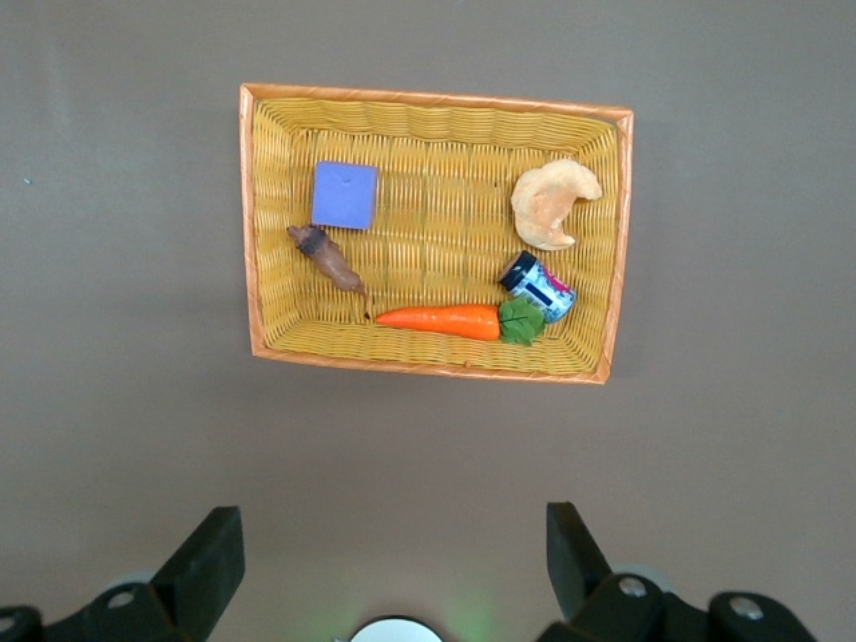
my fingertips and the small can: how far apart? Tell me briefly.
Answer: Estimated at 0.425 m.
